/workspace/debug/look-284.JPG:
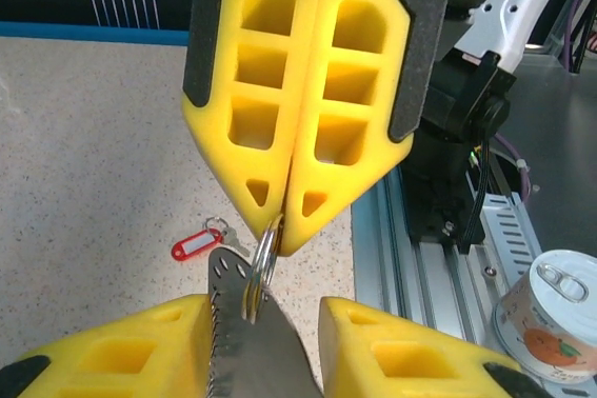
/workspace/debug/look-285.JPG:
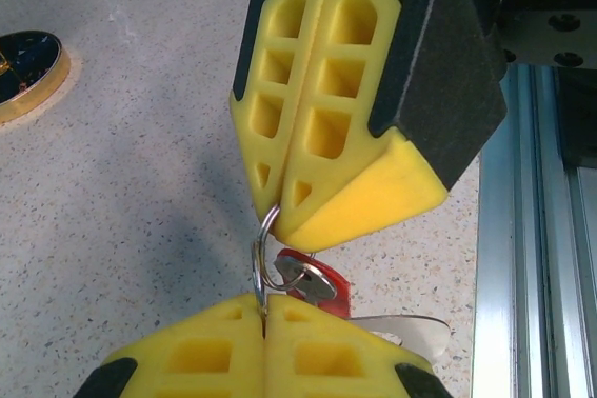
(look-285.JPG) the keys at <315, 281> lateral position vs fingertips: 1.4 centimeters right.
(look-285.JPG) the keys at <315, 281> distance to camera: 11.2 centimeters.
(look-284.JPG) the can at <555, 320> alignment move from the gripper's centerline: 19.2 centimeters right / 13.9 centimeters down.
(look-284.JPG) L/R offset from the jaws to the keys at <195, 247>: 6.7 centimeters left.
